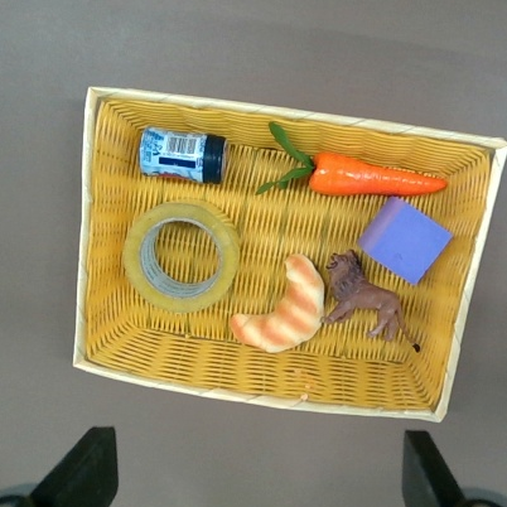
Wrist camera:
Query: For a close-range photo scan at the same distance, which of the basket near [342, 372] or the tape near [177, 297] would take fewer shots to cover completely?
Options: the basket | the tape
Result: the tape
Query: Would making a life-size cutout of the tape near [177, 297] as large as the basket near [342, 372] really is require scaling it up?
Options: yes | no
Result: yes
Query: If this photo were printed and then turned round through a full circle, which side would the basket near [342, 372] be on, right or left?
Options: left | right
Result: right
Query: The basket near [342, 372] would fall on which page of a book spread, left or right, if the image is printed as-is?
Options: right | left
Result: right
